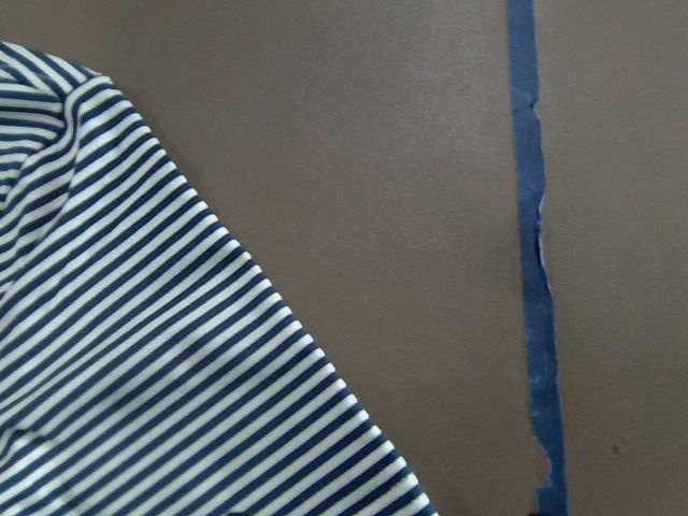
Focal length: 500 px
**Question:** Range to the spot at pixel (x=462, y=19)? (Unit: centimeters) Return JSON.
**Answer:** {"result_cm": 18.8}

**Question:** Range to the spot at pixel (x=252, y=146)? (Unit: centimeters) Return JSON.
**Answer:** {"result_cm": 18.7}

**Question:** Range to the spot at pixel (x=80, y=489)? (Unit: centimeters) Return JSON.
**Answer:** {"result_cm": 17.0}

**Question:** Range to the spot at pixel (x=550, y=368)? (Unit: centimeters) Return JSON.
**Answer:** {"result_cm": 16.8}

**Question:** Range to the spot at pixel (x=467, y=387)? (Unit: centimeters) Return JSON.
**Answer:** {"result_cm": 16.9}

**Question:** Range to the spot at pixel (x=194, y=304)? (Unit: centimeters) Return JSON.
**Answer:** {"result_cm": 17.6}

